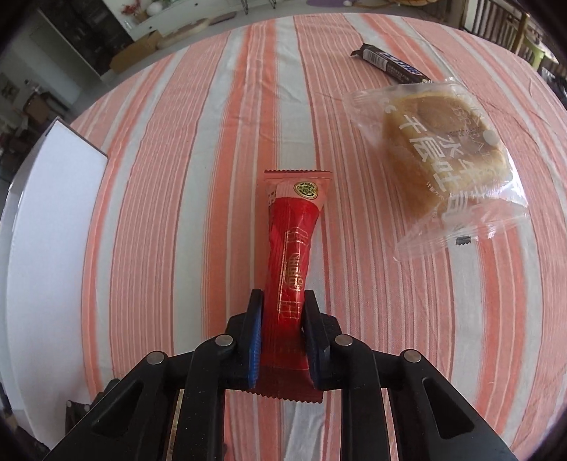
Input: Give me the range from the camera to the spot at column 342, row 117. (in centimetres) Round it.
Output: About 16 centimetres.
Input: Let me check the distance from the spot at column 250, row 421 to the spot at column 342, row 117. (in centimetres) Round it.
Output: roughly 23 centimetres
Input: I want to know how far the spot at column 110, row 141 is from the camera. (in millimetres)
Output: The depth is 233 millimetres.
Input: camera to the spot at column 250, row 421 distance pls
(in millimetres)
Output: 108 millimetres.
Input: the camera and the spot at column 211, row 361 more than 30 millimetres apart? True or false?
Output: True
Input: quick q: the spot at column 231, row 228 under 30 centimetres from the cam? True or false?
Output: True
